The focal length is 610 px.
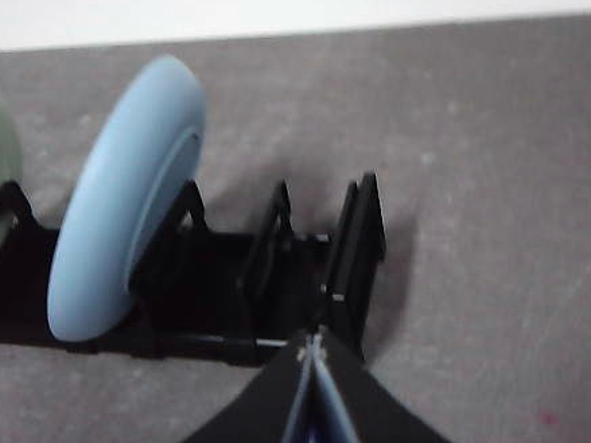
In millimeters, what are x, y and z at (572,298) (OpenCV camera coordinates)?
(185, 51, 401)

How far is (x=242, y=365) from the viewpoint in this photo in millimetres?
413

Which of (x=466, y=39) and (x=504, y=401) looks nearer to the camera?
(x=504, y=401)

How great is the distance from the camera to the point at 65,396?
0.424m

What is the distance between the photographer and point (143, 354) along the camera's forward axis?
1.421ft

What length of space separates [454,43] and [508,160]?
0.232 meters

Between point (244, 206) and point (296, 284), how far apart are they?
123 mm

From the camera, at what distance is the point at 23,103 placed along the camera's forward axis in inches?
30.90

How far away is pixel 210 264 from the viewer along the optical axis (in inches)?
18.85

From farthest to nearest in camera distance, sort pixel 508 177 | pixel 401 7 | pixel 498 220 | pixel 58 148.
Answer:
1. pixel 401 7
2. pixel 58 148
3. pixel 508 177
4. pixel 498 220

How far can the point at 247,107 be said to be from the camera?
26.62 inches

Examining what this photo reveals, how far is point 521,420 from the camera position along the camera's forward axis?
346 millimetres

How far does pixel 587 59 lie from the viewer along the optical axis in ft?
2.009

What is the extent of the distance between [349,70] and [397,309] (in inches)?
14.06

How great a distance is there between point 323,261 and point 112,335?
16.1cm

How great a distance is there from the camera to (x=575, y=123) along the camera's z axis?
0.540 meters

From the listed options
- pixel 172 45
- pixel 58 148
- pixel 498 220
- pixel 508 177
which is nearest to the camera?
pixel 498 220

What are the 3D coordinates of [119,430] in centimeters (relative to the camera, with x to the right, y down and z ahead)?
(-11.3, 13.4, 39.4)

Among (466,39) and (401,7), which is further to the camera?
(401,7)

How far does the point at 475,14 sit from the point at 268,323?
1.655ft

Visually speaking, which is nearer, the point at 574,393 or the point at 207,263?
the point at 574,393

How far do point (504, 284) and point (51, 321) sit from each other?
294mm

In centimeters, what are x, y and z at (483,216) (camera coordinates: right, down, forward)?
(14.9, -0.4, 47.6)
